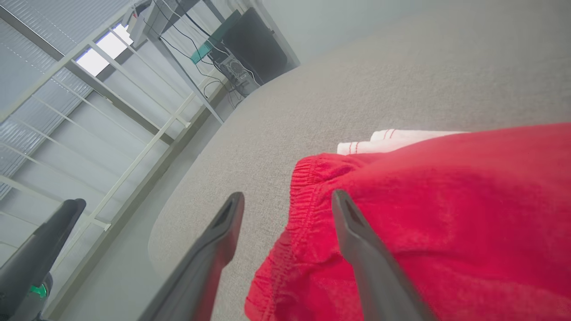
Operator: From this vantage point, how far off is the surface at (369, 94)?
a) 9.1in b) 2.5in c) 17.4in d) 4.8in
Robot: a
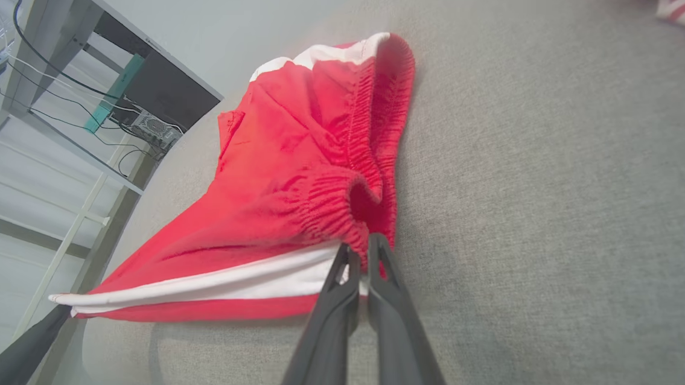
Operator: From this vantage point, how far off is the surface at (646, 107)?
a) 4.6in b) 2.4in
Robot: a
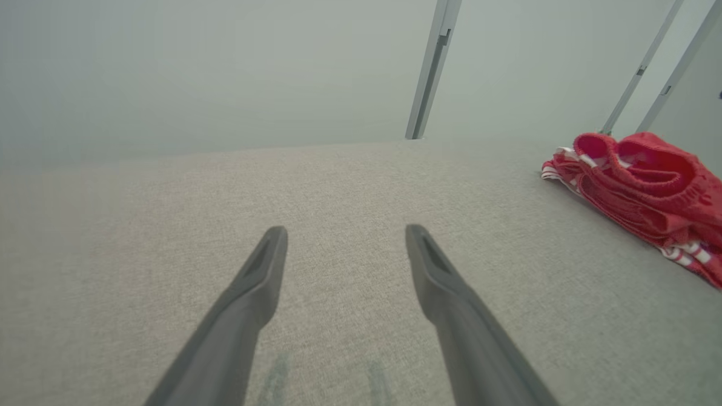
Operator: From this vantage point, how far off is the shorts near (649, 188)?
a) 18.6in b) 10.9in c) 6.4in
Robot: b
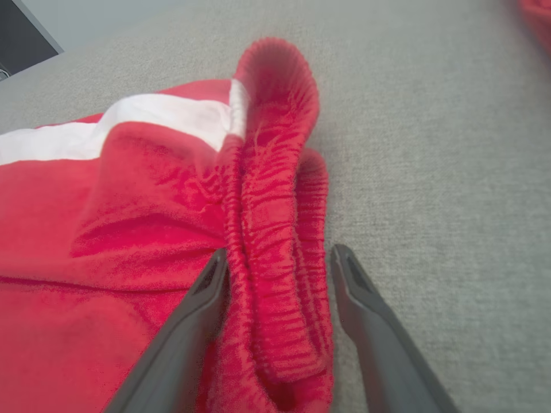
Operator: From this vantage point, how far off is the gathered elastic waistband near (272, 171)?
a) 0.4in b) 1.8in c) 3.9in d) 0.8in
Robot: c
